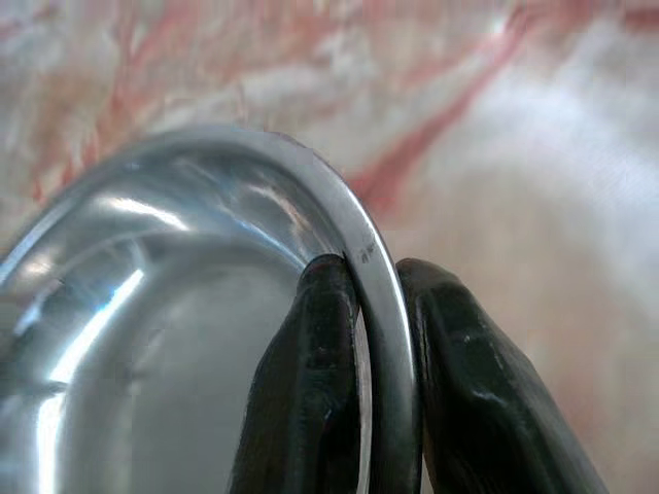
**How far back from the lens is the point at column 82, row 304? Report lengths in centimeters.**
I'd say 15.8 centimeters.

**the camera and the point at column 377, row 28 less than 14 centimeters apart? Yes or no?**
No.

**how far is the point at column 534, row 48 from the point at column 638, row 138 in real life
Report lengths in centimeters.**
Around 5.3 centimeters.

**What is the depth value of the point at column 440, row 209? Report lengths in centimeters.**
Roughly 14.0 centimeters.

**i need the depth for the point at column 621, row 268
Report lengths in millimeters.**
About 114 millimeters from the camera.

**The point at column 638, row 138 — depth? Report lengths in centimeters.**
Roughly 12.6 centimeters from the viewpoint.

